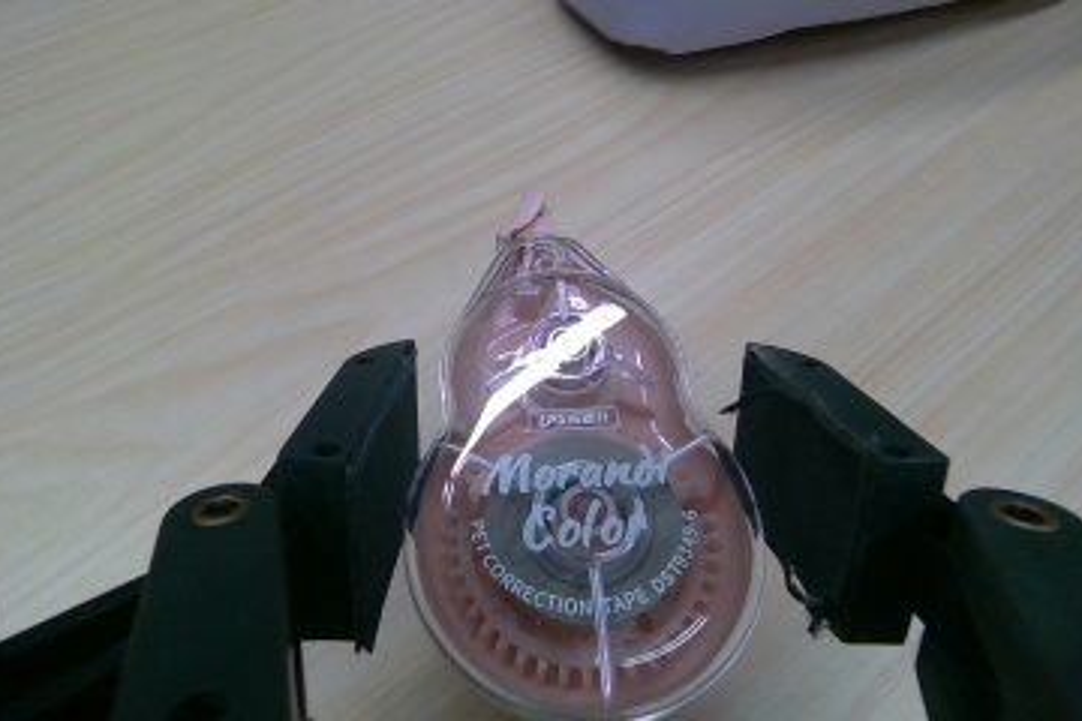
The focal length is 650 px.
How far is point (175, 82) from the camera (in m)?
0.240
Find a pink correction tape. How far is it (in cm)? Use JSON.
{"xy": [584, 563], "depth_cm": 7.3}
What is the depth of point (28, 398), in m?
0.161
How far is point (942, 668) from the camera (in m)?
0.068
